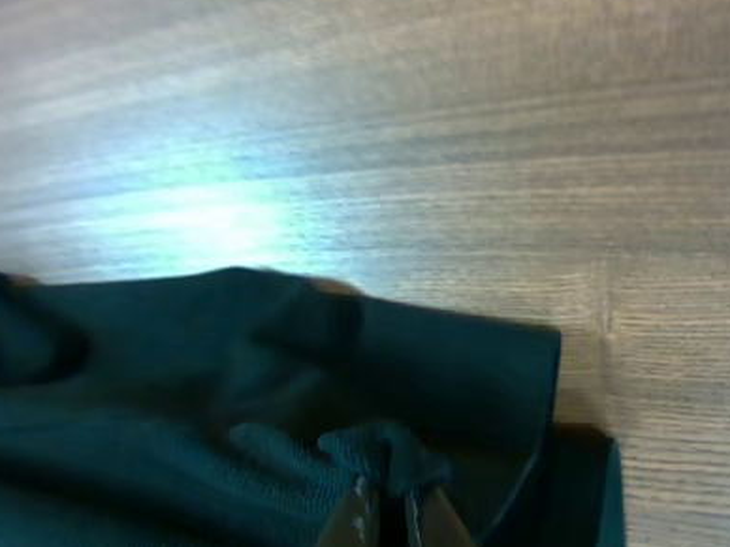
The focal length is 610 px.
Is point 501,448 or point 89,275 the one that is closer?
point 501,448

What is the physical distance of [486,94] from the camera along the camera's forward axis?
0.885 feet

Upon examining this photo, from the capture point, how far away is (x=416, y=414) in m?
0.27

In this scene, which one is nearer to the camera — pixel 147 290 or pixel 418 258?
pixel 418 258

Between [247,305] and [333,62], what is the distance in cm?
13.0

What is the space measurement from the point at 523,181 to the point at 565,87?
4.3 centimetres

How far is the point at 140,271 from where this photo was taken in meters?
0.36

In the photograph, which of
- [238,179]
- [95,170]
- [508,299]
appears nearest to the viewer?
[508,299]

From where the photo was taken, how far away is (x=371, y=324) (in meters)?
0.29

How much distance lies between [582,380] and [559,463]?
3.5 cm

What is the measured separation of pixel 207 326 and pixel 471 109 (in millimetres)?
174

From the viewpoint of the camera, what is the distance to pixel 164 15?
1.156 feet

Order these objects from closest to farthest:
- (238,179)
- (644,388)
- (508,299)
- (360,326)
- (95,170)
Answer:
(644,388) < (508,299) < (360,326) < (238,179) < (95,170)

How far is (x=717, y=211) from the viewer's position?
228mm

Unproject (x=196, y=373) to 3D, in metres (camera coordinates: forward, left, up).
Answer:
(0.318, 0.086, -0.051)

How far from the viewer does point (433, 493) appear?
82 mm

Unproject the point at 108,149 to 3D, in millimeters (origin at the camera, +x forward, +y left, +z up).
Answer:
(370, 151, 73)

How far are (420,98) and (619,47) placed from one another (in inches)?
3.49

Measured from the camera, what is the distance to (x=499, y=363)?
0.850 feet

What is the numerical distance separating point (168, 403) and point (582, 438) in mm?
193

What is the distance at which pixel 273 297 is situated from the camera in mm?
313

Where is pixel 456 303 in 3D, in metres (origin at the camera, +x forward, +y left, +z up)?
(0.275, -0.042, -0.014)
